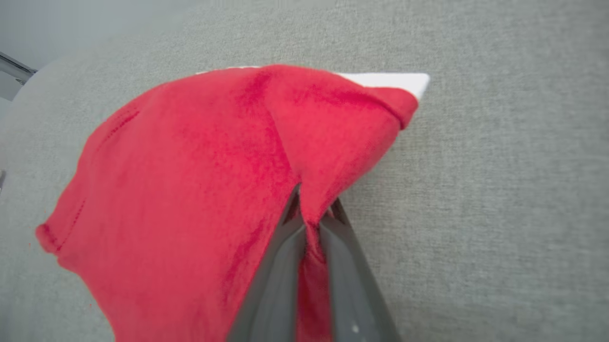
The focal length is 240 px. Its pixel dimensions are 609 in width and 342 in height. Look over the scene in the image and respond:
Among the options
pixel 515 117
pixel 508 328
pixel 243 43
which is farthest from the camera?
pixel 243 43

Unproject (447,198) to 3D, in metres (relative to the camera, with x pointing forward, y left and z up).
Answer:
(0.117, -0.072, -0.014)

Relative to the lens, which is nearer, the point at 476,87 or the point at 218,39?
the point at 476,87

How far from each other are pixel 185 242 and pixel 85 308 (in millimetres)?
115

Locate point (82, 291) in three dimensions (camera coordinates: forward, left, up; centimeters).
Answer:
(17.7, 17.6, -9.6)

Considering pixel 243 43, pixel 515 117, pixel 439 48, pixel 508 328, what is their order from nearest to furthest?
pixel 508 328
pixel 515 117
pixel 439 48
pixel 243 43

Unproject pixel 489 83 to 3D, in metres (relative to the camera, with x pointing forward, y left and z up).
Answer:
(0.129, -0.104, 0.049)

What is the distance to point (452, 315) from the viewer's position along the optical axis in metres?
0.103

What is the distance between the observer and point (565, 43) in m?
0.124

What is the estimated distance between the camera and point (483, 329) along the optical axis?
0.098 metres

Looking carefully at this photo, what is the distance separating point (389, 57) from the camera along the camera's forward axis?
6.10 inches

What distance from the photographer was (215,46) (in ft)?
0.725

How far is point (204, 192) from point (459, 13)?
20.2 centimetres

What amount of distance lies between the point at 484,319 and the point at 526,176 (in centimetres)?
6.9

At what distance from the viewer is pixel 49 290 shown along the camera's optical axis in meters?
0.192

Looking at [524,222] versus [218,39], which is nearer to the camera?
[524,222]

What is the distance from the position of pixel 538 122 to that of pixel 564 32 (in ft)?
0.214

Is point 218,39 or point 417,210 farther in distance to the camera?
point 218,39

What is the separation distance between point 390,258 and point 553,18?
0.172m

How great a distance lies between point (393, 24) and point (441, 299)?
6.82 inches

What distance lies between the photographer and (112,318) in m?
0.159

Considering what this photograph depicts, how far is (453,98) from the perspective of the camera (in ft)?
0.434

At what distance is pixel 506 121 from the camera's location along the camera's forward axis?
0.393 feet
